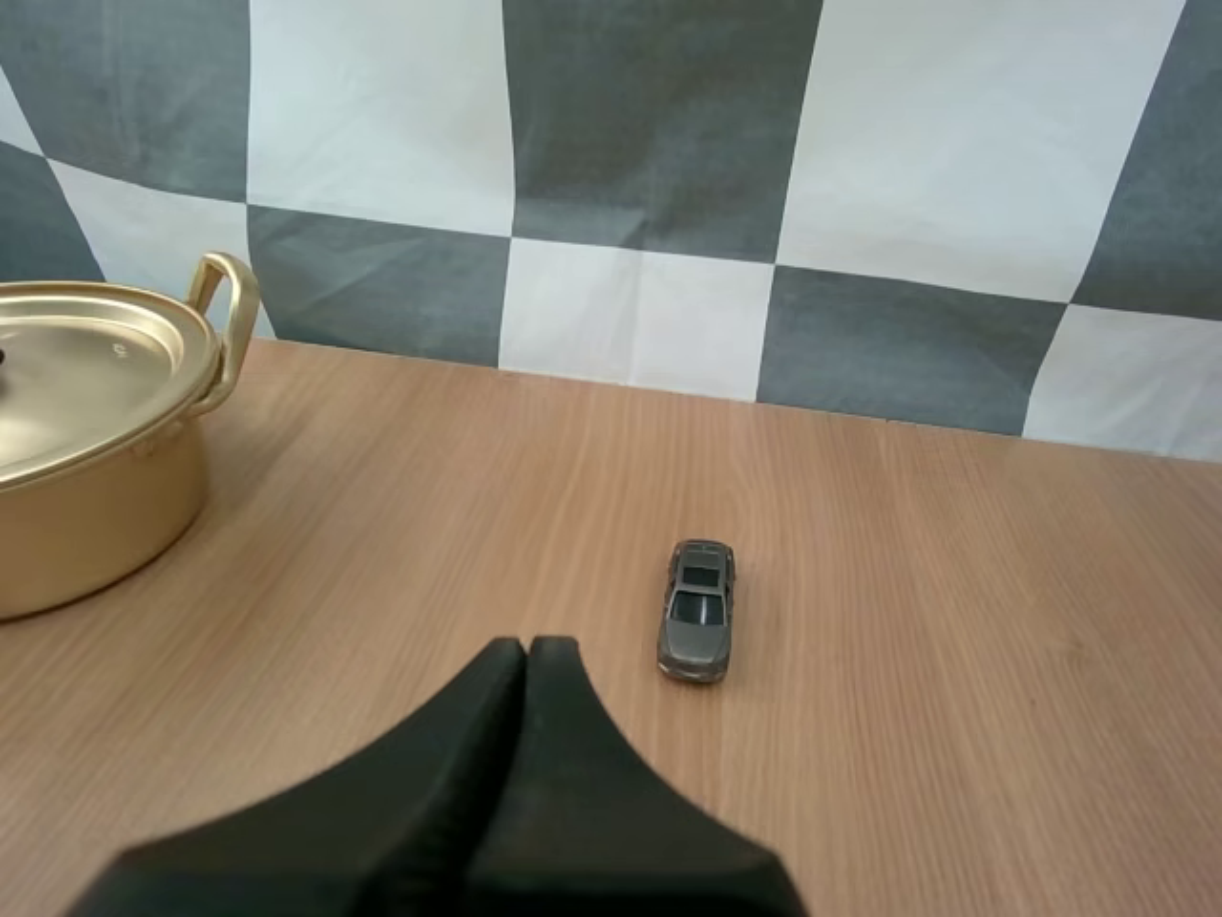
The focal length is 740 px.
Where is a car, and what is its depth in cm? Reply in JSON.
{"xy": [697, 610], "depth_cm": 27.5}
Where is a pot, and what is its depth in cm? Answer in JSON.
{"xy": [111, 371], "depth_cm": 29.5}
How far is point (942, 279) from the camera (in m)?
0.405
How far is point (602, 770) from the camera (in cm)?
7.3
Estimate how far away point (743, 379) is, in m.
0.442
